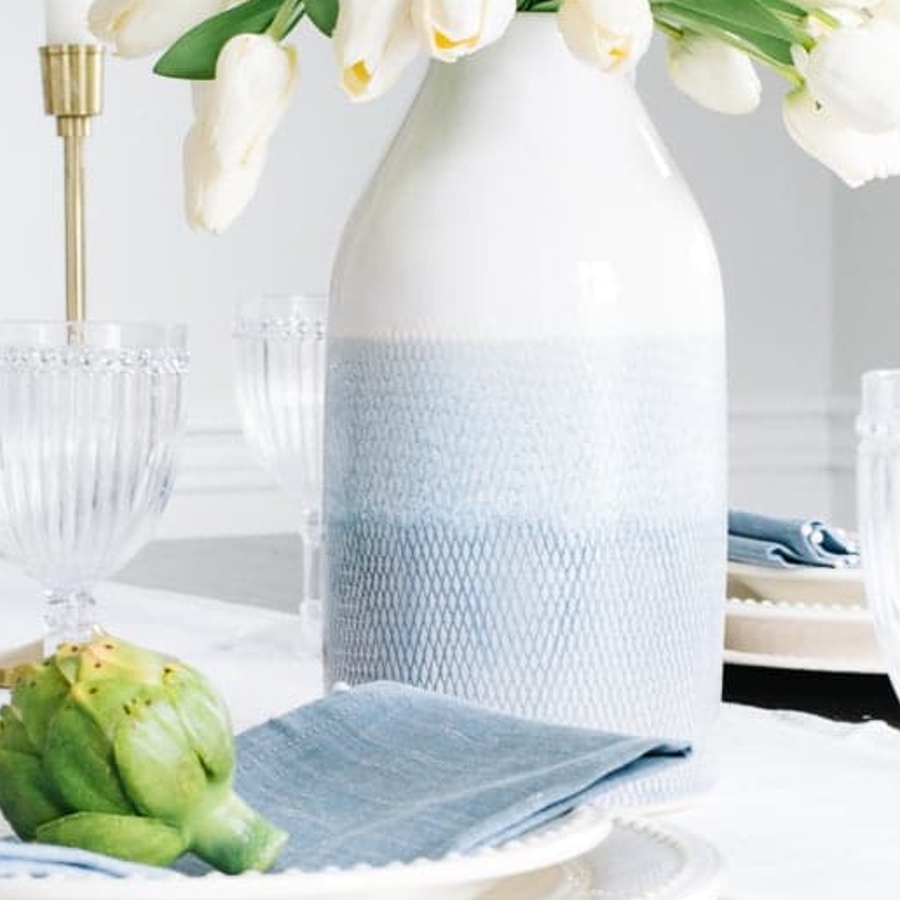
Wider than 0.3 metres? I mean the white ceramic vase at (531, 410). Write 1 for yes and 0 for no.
0

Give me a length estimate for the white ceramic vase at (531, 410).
0.27 metres.

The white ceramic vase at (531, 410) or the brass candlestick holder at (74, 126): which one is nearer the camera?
The white ceramic vase.

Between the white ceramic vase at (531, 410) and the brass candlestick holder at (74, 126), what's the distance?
0.52 metres.

